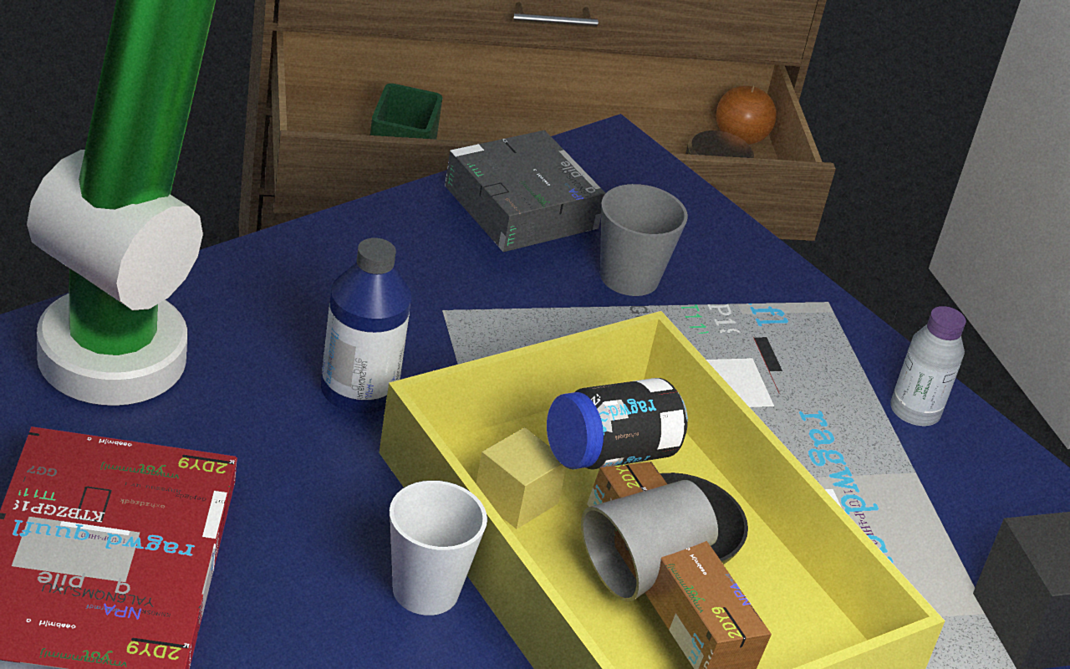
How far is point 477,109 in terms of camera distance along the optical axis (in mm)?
2610

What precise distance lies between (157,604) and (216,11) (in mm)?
2142

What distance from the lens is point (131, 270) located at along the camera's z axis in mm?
1544

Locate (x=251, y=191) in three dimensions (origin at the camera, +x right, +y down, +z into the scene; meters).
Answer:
(-0.368, -0.185, 2.626)

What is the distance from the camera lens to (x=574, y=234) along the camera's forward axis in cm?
190.6

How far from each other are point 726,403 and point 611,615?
217 mm

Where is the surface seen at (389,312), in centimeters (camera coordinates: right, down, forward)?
(-11.5, -1.8, 160.8)

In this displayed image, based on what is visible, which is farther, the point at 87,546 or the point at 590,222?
the point at 590,222

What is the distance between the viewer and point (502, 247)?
6.117 feet

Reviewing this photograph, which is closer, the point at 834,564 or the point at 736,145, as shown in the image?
the point at 834,564

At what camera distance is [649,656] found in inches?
59.12

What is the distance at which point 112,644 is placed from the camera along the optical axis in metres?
1.403

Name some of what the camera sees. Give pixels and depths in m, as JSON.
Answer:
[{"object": "bottle", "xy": [365, 330], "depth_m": 1.611}, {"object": "cup", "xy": [638, 237], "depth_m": 1.791}]

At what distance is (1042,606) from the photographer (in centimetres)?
151.1

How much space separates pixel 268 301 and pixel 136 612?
1.324 feet

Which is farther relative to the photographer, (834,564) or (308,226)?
(308,226)

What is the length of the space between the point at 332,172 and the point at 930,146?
142.6cm

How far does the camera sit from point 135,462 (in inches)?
60.80
